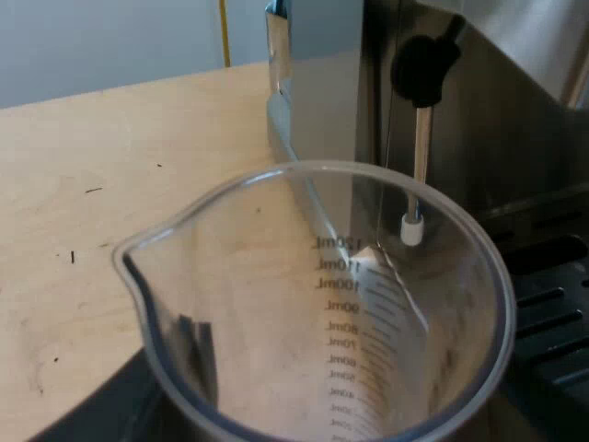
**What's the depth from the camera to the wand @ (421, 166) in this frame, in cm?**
Close to 26.9 cm.

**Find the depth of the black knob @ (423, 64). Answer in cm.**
23.3 cm, roughly.

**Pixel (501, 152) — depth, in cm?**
I'd estimate 31.4 cm.

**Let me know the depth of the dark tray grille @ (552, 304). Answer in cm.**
Estimated at 30.2 cm.

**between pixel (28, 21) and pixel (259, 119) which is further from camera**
That would be pixel (28, 21).

